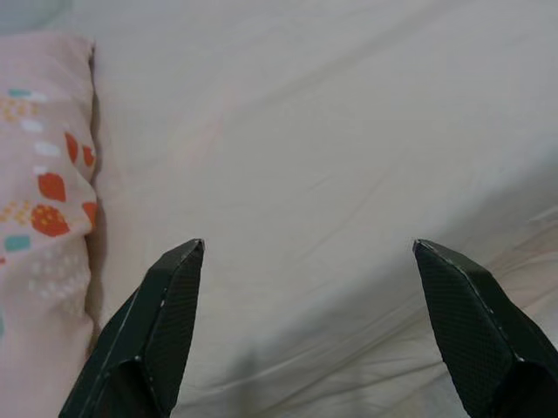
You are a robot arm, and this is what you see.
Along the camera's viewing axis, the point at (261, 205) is 30.2 centimetres out.
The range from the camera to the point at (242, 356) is 24.5 centimetres.
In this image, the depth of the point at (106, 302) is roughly 30.3 centimetres.
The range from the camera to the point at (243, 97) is 40.4 centimetres.
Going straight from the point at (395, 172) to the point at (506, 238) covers 9.9 centimetres.
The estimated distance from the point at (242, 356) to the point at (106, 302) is 13.8 centimetres.
